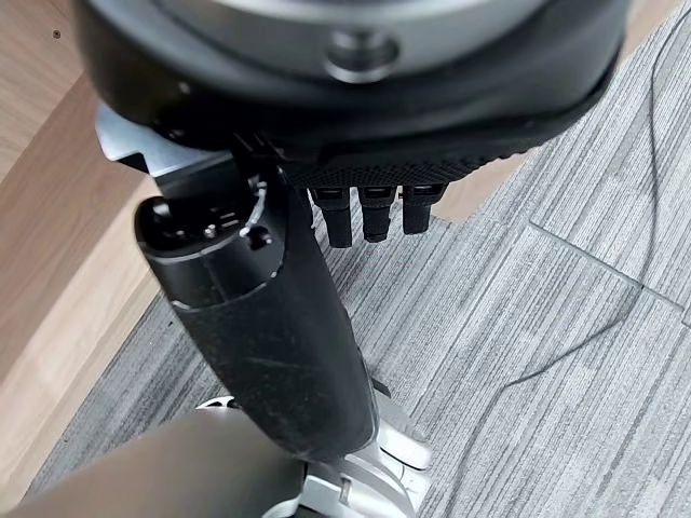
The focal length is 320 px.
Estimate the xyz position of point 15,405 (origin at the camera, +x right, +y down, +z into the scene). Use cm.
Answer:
(-49.4, 20.2, 47.6)

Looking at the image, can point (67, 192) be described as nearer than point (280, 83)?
No

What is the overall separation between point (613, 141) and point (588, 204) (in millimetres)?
117

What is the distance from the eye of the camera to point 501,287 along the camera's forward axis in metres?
0.520

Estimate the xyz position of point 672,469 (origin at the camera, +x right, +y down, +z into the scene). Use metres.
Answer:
(0.489, 0.299, 0.472)

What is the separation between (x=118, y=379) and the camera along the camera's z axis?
53.3 cm

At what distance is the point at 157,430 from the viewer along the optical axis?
0.134 m

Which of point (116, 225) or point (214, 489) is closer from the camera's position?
point (214, 489)

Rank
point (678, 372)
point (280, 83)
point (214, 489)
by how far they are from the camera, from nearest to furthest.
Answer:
point (280, 83)
point (214, 489)
point (678, 372)

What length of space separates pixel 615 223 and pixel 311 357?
2.075ft

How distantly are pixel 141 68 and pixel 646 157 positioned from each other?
0.731m

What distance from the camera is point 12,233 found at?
1.656 feet

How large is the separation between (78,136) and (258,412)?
0.641m

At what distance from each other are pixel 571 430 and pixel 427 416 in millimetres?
216

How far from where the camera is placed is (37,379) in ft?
1.572

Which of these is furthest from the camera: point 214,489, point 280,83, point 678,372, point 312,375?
point 678,372

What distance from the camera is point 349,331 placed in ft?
0.321

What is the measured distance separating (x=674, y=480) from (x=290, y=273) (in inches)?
28.22

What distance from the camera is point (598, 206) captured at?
20.65 inches

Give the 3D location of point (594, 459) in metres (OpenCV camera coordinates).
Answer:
(0.372, 0.282, 0.482)

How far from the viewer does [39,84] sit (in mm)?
479

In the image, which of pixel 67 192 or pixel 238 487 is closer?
pixel 238 487

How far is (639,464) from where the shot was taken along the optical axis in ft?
1.565
